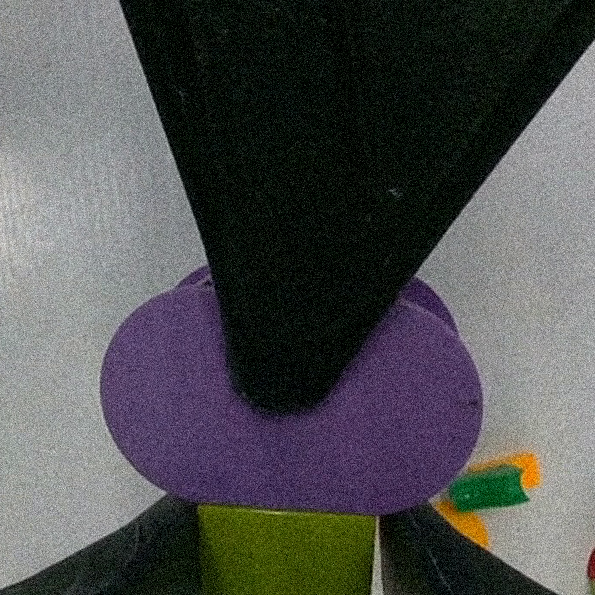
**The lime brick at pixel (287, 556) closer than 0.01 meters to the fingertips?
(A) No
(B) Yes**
A

